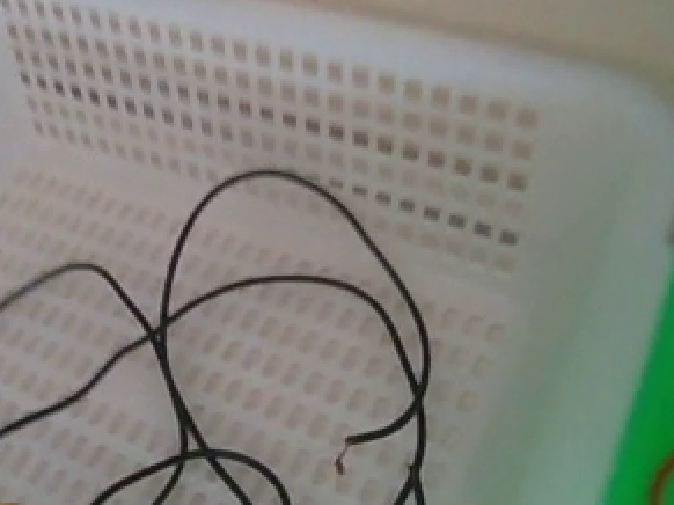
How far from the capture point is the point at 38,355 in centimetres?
38.7

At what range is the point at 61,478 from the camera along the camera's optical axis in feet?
1.161

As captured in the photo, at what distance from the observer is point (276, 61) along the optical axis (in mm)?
355

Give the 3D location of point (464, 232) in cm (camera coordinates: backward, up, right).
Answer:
(-37.1, 0.8, 5.0)

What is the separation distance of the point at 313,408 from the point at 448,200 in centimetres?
9.7

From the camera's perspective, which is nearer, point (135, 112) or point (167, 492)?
point (167, 492)

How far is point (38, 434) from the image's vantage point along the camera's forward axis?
36.5 cm

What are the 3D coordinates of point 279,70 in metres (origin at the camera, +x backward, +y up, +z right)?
(-0.358, 0.072, -0.023)

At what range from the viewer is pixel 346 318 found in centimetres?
38.1

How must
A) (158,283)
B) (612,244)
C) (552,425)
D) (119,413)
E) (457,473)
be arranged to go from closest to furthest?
(552,425) < (612,244) < (457,473) < (119,413) < (158,283)

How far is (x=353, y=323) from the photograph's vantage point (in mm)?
379

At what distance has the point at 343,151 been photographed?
37.2 cm

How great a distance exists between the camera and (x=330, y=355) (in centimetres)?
37.2

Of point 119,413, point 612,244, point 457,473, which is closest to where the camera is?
point 612,244

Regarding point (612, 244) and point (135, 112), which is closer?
point (612, 244)

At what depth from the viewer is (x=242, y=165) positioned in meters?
0.401

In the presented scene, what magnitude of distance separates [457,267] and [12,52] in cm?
23.0

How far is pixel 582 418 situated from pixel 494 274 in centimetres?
13.4

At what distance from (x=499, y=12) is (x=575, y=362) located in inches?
6.38

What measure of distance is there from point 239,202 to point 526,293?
132mm

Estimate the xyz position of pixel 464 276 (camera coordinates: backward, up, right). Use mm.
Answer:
(-380, -10, 51)

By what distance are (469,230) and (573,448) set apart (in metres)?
0.142

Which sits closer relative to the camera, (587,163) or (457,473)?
(587,163)
